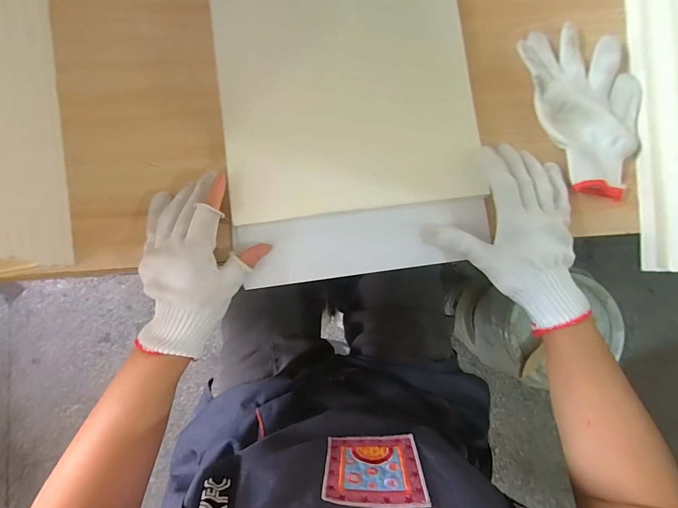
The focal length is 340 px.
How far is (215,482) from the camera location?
25.8 centimetres

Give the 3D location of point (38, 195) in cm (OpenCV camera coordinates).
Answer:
(-27.6, -5.4, 31.2)

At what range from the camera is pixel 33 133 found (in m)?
0.32

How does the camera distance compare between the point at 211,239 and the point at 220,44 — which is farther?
the point at 220,44

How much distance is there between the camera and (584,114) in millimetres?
360

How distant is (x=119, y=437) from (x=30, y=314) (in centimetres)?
118.1

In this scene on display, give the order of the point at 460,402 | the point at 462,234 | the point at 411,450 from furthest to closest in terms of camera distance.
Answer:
the point at 460,402
the point at 462,234
the point at 411,450

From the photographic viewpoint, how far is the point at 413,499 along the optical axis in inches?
10.05

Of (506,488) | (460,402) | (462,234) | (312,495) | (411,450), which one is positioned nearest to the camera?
(312,495)

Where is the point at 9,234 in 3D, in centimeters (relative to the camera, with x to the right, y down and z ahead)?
(-26.4, -1.6, 27.3)

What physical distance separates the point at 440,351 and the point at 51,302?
1281 millimetres

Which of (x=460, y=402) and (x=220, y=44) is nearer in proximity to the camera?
(x=220, y=44)

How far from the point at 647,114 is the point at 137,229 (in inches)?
21.69

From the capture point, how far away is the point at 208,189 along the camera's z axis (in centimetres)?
32.5

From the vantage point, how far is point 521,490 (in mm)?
1128

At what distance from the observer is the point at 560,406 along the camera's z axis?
0.34 m

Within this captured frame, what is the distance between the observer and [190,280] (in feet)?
0.99

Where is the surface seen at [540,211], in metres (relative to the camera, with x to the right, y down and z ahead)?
(0.194, -0.041, 0.327)

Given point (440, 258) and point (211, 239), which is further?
point (440, 258)

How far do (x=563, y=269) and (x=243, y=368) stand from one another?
0.41 meters

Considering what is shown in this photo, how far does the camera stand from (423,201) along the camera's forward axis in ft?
1.17

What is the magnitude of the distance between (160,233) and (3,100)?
0.563 ft

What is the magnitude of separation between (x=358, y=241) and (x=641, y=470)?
1.026ft
